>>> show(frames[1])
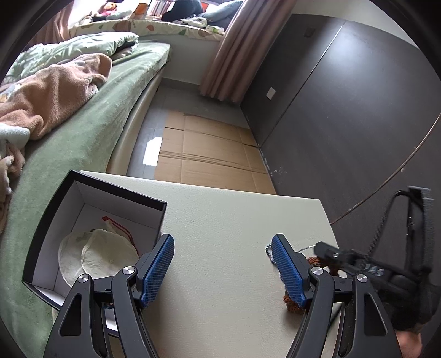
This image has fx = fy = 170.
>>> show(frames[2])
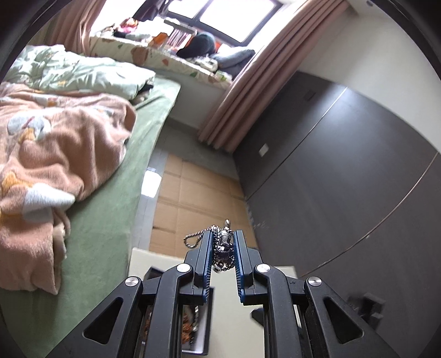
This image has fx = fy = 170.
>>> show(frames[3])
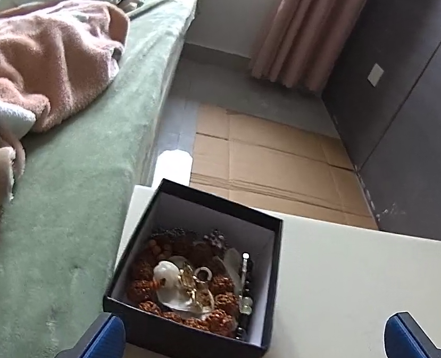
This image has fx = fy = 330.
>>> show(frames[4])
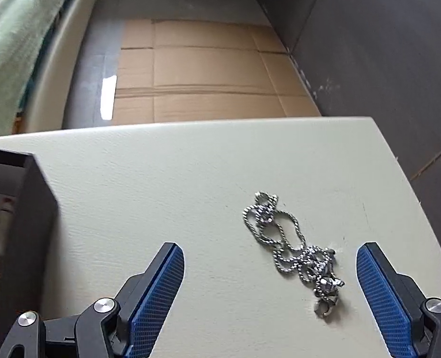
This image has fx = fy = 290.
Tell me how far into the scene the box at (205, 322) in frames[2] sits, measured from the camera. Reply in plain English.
The distance between the lens and the box at (205, 322) in frames[2] is 19 centimetres.

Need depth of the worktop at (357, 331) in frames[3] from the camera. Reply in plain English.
The camera is separated from the worktop at (357, 331) in frames[3] by 26 centimetres.

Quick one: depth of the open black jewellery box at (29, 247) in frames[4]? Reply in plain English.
The open black jewellery box at (29, 247) in frames[4] sits 14 centimetres from the camera.

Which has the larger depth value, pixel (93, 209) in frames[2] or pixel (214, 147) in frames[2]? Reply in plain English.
Comparing how far pixel (93, 209) in frames[2] and pixel (214, 147) in frames[2] are from the camera, the farther is pixel (214, 147) in frames[2].

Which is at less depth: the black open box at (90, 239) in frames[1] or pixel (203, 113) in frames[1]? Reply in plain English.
Looking at the black open box at (90, 239) in frames[1] and pixel (203, 113) in frames[1], the camera sits closer to the black open box at (90, 239) in frames[1].

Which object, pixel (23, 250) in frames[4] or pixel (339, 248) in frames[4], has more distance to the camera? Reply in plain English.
Between pixel (23, 250) in frames[4] and pixel (339, 248) in frames[4], the more distant from the lens is pixel (339, 248) in frames[4].

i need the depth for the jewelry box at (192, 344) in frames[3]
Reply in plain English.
From where the picture was taken, the jewelry box at (192, 344) in frames[3] is about 18 centimetres away.

